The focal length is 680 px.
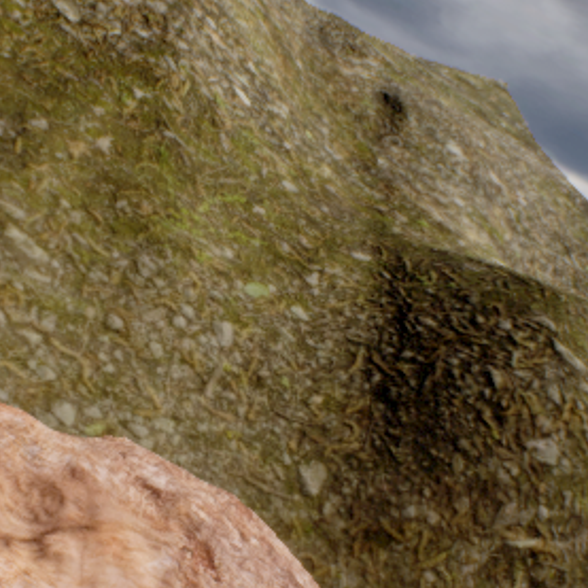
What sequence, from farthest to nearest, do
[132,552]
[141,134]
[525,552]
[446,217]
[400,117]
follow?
1. [400,117]
2. [446,217]
3. [141,134]
4. [525,552]
5. [132,552]

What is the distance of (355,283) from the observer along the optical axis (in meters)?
36.4

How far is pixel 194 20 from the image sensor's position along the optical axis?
47622 mm

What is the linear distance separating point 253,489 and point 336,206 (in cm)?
2332

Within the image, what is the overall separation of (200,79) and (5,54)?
12087mm

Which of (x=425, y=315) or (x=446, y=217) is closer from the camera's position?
(x=425, y=315)

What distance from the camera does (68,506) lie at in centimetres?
2011

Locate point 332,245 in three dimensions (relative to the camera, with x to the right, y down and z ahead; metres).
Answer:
(1.97, -2.56, 39.48)

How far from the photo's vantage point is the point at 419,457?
2886cm

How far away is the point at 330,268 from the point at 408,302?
4.57m

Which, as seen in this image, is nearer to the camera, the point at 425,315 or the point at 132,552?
the point at 132,552

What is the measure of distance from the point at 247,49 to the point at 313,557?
1510 inches

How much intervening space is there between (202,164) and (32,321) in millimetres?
16330

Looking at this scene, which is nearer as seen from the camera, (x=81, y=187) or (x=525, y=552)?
(x=525, y=552)

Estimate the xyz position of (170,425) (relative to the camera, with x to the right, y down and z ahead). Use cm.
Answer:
(-481, 513, 2552)

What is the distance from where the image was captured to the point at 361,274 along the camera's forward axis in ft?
122

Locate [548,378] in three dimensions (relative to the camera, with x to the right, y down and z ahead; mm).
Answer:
(11537, 4082, 32527)

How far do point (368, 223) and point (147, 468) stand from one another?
26441 millimetres

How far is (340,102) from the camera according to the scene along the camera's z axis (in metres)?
61.1

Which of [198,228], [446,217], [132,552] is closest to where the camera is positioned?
[132,552]

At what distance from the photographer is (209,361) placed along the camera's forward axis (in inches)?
1129

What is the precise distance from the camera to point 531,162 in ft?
251

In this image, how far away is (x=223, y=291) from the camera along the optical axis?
32.0 meters
